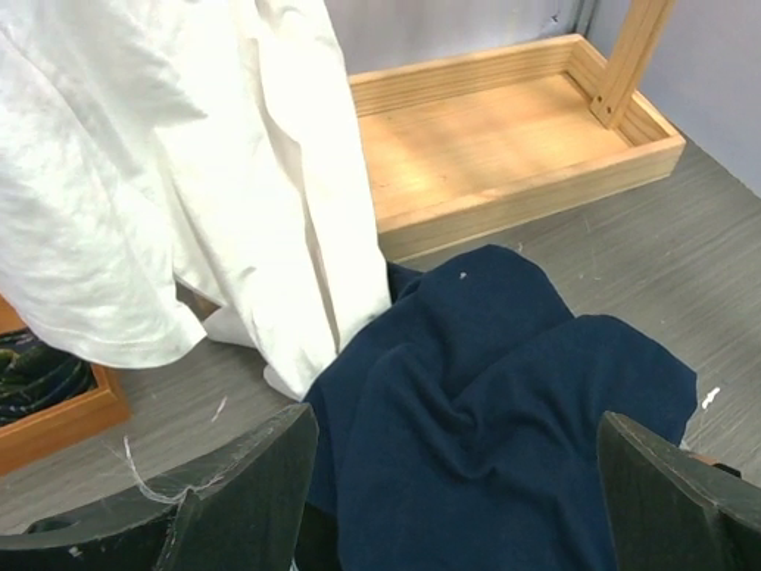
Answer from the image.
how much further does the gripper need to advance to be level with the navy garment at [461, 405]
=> 3.7 inches.
